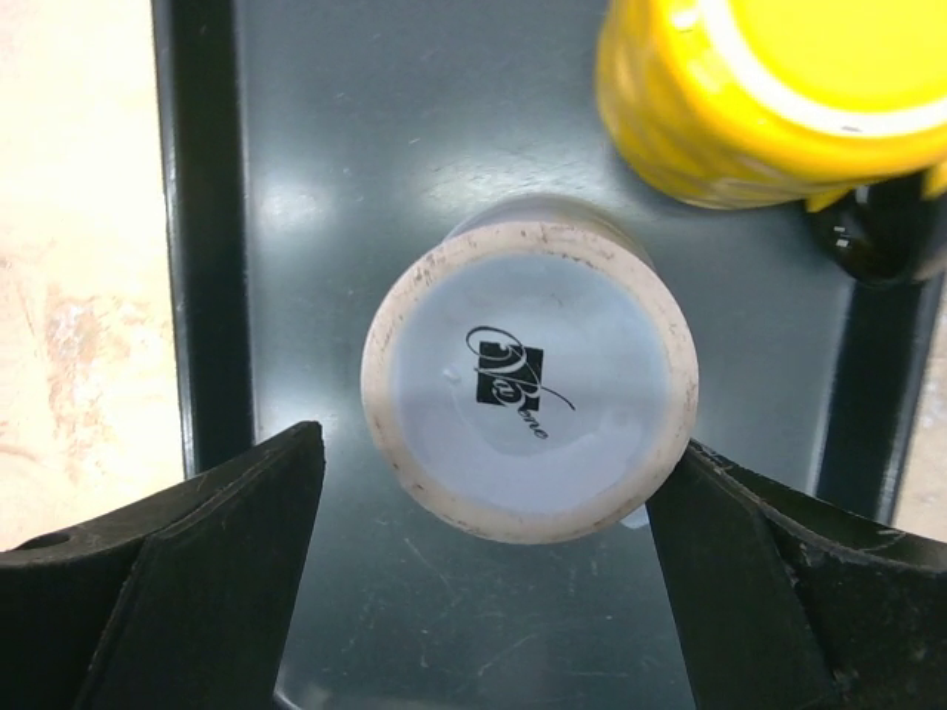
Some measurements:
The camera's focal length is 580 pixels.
**one word, left or right: which side of the black tray located at (x=336, y=132) is the yellow cup located at (x=737, y=102) on in the picture?**
Right

**Would advancing the gripper 27 centimeters along its pointing direction carry the fingertips beyond the point level with the black tray located at (x=336, y=132)? Write 1 for yes and 0 for no.**
1

**Is the yellow cup located at (x=737, y=102) supposed to come closer to the camera or go farther from the camera to get to the black tray located at (x=336, y=132)?**
Farther

